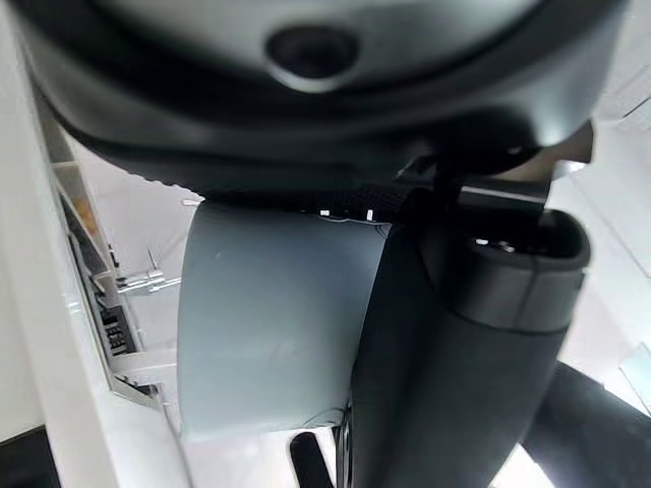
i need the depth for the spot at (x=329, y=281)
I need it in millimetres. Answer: It's 97 millimetres away.
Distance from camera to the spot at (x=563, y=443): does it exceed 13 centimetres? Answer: nope
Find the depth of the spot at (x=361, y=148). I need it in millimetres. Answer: Approximately 59 millimetres.
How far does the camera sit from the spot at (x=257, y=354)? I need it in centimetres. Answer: 8.9 centimetres or so.
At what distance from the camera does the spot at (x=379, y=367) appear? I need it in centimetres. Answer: Somewhere near 7.8 centimetres.
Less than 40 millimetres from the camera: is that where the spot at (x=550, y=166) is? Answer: nope
